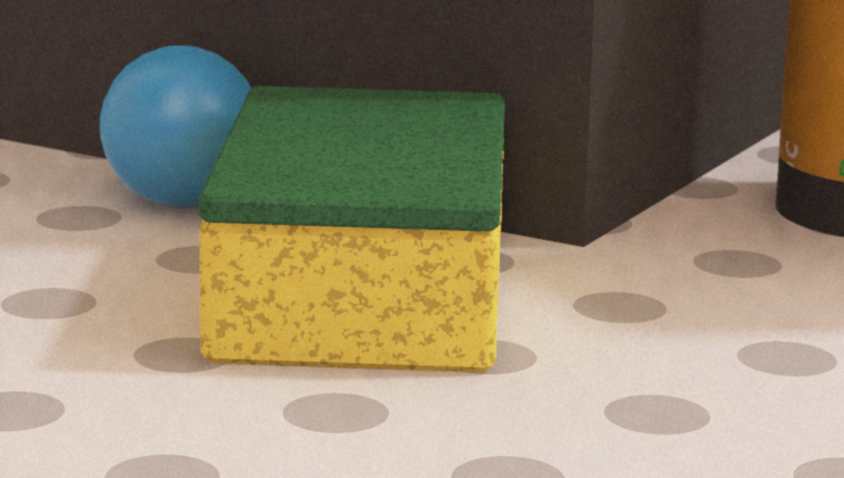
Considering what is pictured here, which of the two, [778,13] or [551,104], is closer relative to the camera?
[551,104]

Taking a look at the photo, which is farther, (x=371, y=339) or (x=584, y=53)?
(x=584, y=53)

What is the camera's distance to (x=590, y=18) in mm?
580

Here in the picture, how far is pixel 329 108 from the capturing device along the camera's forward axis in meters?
0.574

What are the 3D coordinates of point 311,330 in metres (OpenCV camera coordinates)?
(-0.024, 0.020, 0.507)

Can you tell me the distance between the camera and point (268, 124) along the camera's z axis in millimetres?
557

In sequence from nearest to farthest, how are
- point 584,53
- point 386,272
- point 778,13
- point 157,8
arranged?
point 386,272 < point 584,53 < point 157,8 < point 778,13

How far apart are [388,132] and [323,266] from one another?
60mm

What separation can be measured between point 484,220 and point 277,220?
44 mm

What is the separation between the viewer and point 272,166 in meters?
0.523

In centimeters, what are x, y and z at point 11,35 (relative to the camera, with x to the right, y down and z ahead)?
(-11.9, -5.9, 67.3)

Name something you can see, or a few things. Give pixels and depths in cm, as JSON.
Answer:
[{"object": "ball", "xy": [170, 121], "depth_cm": 59.9}]

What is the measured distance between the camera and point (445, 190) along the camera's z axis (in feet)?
1.665

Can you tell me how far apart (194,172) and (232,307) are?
0.343 feet

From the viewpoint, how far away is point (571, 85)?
0.587 m

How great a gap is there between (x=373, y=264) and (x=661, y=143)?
15.3 cm

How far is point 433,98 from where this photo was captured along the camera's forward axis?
0.585 m

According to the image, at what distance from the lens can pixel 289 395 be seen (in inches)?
19.50
